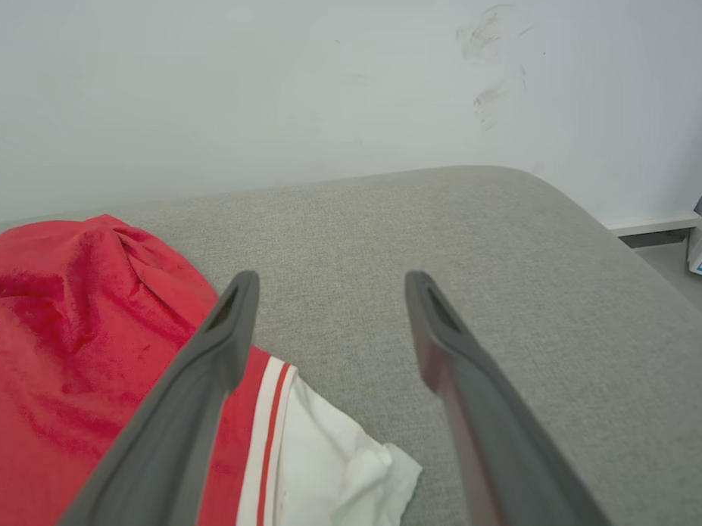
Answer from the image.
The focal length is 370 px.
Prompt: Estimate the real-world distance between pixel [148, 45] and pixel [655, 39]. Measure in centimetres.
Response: 74.2 cm

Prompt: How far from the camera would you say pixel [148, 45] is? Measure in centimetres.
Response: 46.6 cm

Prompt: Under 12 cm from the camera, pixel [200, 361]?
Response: yes

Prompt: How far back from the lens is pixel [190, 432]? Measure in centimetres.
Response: 6.3 cm

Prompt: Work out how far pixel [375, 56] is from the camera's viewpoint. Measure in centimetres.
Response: 52.2 cm

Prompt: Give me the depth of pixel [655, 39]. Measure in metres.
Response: 0.565 m

